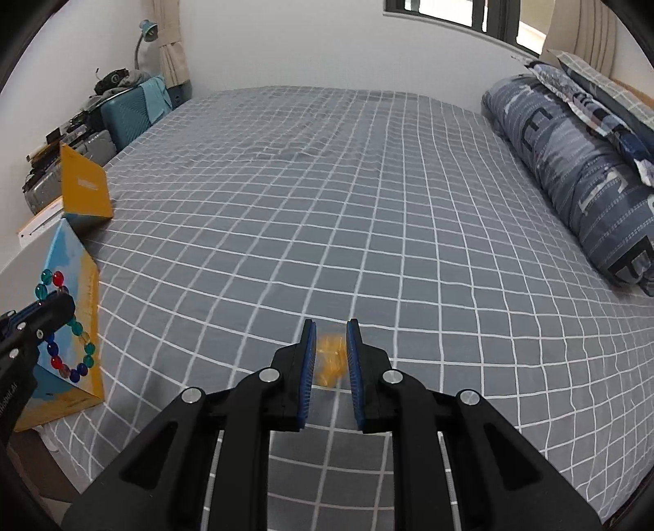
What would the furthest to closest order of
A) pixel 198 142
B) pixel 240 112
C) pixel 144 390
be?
pixel 240 112, pixel 198 142, pixel 144 390

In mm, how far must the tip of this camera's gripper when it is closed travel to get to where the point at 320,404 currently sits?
112

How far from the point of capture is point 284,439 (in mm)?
176

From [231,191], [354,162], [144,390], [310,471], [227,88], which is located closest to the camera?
[310,471]

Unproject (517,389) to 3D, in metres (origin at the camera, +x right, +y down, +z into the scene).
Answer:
(0.201, 0.134, 0.197)

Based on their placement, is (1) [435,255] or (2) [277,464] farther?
(1) [435,255]

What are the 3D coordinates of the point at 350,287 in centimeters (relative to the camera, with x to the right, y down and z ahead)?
(1.9, 2.4, 28.8)

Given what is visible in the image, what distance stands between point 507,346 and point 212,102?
1.269 meters

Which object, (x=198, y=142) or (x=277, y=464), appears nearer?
(x=277, y=464)

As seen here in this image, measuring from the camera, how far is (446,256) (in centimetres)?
32.8

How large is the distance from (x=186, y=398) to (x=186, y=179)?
0.554m

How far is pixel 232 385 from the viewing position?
204 millimetres

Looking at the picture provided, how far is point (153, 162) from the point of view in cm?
56.3

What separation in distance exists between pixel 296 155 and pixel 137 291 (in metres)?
0.440

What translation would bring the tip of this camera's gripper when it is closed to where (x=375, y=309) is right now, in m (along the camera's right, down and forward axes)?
(0.043, 0.010, 0.139)

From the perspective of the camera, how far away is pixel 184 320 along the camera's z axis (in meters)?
0.245

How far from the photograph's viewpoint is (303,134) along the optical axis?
640 millimetres

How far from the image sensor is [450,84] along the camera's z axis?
2.493 ft

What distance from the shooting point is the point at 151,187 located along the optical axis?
0.460m

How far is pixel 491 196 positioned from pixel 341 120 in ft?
1.673

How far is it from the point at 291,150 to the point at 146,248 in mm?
399

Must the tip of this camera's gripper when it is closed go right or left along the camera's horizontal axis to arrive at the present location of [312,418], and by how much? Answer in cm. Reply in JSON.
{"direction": "left", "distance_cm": 2.0}

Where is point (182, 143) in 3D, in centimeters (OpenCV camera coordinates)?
(-48.9, -39.6, 63.5)

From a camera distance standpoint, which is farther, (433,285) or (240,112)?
(240,112)

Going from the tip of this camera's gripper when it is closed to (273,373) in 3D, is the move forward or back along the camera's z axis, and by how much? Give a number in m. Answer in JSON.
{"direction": "back", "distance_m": 0.052}

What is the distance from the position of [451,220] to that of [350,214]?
0.578 feet

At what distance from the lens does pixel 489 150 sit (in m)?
0.641
